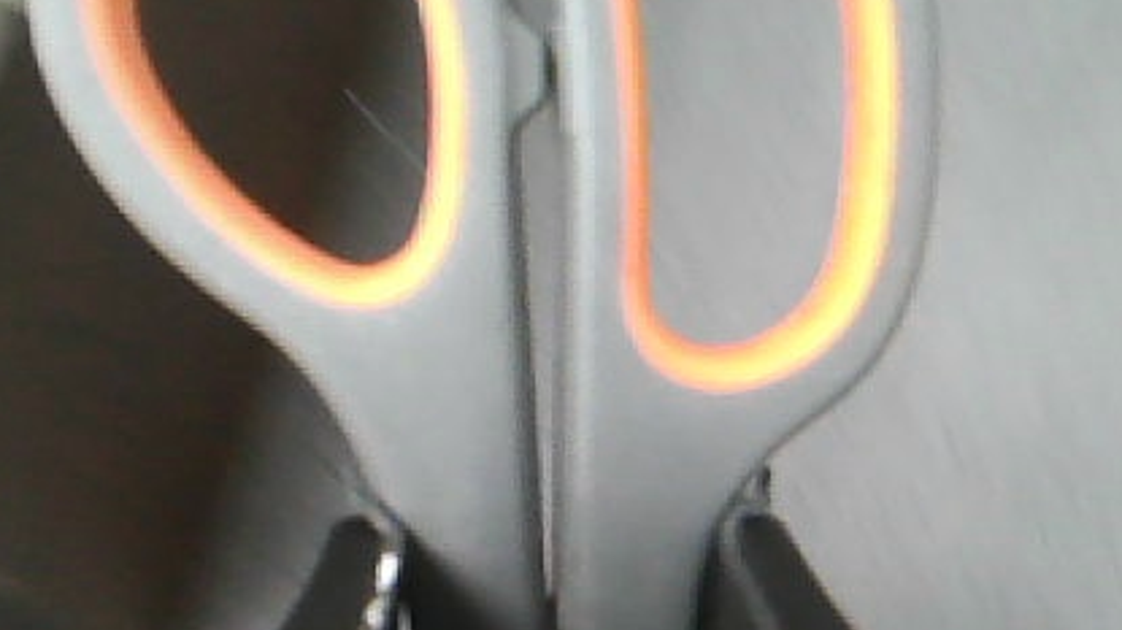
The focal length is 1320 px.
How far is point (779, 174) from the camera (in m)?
0.438
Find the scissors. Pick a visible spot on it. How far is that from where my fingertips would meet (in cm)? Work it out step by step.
Where the fingertips would meet: at (548, 615), depth ≈ 11.7 cm
Scissors: at (412, 339), depth ≈ 10.2 cm
Ahead = object depth - fingertip depth = 10.2 - 11.7 = -1.5 cm
Right of the fingertips ≈ -1.1 cm
Down from the fingertips ≈ -2.5 cm
Straight-line distance = √(ahead² + right² + down²) = √((-1.5)² + (-1.1)² + (-2.5)²) = 3.1 cm
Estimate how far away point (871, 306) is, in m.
0.110
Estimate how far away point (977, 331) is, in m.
0.410
